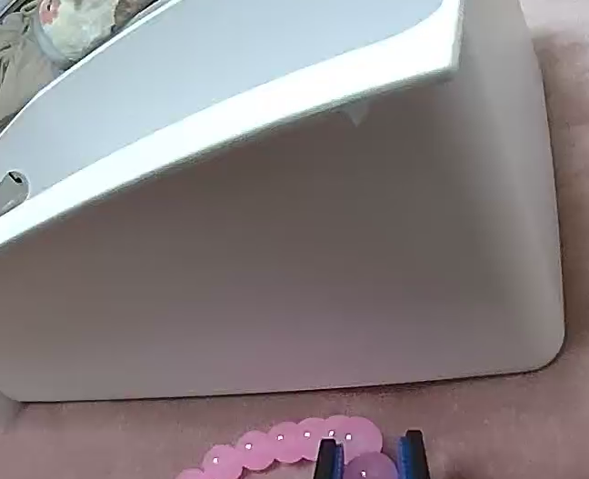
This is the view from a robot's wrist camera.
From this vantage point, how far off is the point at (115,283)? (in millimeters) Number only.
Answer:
138
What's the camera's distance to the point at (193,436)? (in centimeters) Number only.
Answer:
18.2
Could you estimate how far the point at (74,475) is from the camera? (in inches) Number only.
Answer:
8.0
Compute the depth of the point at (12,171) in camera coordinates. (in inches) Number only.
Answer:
12.1
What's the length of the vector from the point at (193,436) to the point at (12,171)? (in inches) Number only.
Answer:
8.5
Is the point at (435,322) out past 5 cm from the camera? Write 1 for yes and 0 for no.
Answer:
1
